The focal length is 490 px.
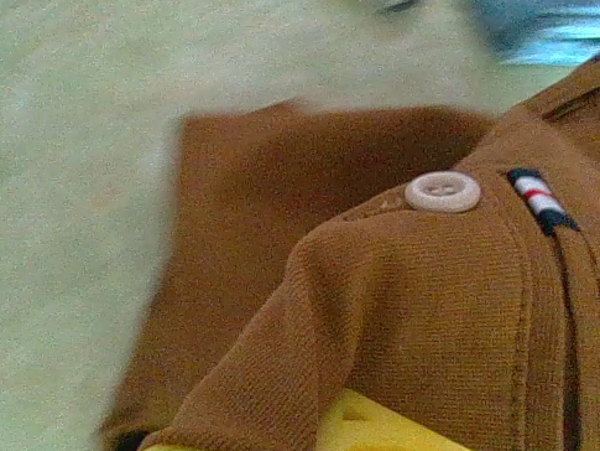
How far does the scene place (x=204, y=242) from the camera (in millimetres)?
288

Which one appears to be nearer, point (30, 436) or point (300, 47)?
point (30, 436)

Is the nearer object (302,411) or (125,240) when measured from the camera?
(302,411)

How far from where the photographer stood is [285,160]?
28.9 cm

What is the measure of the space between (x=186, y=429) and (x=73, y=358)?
9.60 inches

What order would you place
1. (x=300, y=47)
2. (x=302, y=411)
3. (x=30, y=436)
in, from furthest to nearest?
(x=300, y=47), (x=30, y=436), (x=302, y=411)

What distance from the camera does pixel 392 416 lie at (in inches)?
3.08

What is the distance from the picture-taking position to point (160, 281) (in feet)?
0.973

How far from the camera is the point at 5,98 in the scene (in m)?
0.331

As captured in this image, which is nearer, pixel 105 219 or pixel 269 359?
pixel 269 359

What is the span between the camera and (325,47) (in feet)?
1.268

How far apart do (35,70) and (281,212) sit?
0.688 ft

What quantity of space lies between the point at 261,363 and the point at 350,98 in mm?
322

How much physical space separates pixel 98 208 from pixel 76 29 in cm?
14.5

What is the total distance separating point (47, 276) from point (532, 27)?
0.391 m

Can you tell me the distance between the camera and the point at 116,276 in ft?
0.985

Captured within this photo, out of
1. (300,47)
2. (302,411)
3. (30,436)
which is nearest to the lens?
(302,411)

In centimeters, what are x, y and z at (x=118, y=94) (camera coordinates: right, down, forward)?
(-12.9, -9.2, 34.5)

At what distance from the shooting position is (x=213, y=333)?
0.884 feet

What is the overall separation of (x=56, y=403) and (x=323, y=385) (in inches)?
9.73

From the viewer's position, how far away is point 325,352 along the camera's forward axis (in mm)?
85

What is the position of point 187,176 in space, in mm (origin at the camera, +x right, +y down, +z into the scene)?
(-72, -31, 312)

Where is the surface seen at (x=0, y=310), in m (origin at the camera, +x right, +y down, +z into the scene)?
(-0.176, 0.050, 0.283)
